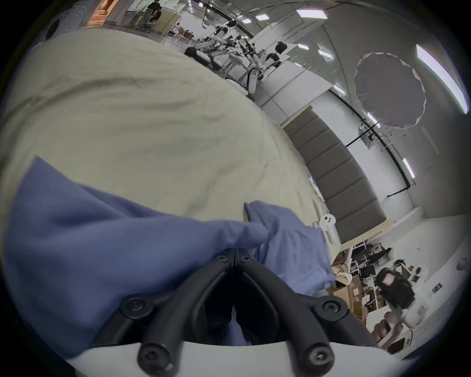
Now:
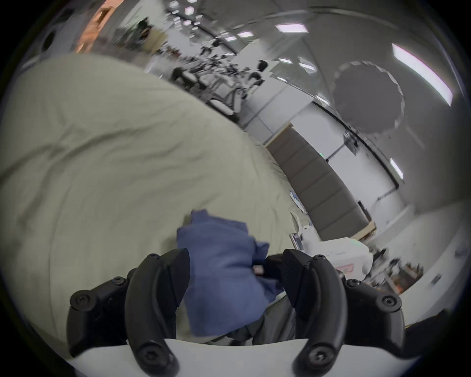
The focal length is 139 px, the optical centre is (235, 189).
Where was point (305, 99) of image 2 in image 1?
[323, 85]
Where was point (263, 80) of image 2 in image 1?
[280, 62]
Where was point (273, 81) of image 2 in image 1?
[290, 64]
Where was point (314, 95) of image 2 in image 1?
[332, 83]
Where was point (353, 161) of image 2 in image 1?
[368, 154]
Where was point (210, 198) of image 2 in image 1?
[229, 167]
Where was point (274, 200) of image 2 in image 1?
[297, 182]
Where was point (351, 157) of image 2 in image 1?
[365, 150]
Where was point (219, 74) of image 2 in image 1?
[233, 55]
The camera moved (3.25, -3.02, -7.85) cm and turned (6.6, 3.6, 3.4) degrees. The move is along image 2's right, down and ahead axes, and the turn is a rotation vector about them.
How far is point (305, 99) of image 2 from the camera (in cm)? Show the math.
Same point in image 1: (323, 85)
Lens distortion: too large to triangulate
Estimated depth ≈ 233.9 cm
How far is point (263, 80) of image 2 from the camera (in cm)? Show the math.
Same point in image 1: (280, 62)
Lens distortion: too large to triangulate
Estimated depth ≈ 207.9 cm
